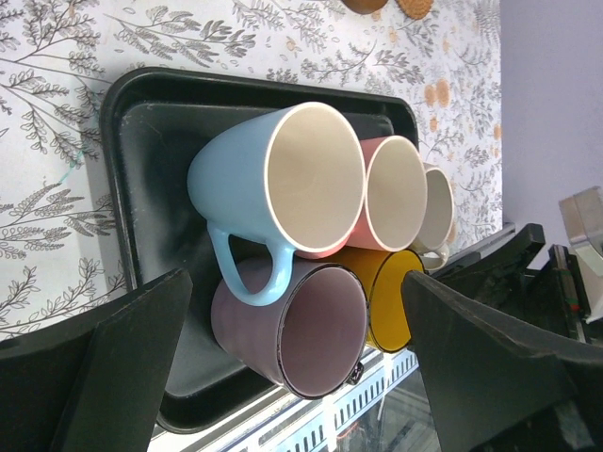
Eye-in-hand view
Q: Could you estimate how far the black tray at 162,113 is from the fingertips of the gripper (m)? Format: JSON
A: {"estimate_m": 0.163}
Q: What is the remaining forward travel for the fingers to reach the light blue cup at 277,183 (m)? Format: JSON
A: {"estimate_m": 0.111}
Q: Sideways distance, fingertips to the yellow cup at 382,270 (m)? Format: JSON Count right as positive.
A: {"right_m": 0.068}
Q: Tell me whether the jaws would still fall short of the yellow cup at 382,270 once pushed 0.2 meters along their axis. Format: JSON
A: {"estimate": false}
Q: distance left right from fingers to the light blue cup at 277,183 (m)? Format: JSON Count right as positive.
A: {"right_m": -0.014}
